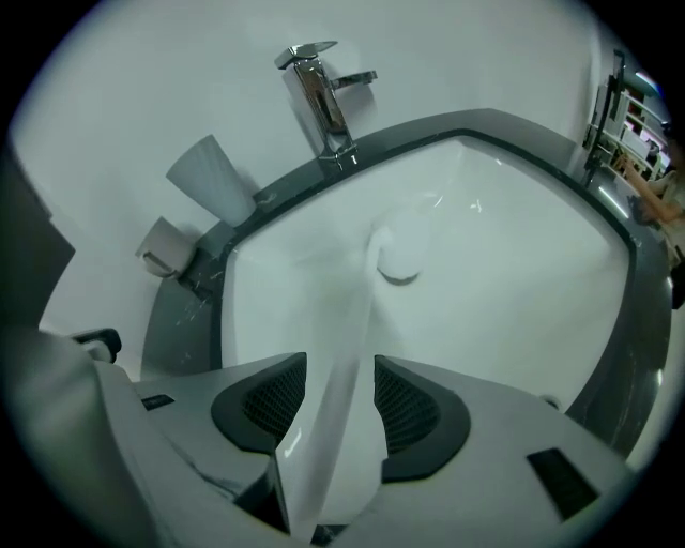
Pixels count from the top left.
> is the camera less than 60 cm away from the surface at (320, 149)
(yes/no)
yes
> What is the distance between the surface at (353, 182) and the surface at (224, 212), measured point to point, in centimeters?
22.8 cm
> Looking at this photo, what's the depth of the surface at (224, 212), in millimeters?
233 mm
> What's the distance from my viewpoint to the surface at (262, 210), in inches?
10.1 in
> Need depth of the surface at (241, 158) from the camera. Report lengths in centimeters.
23.8 cm
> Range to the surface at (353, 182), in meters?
0.246 m
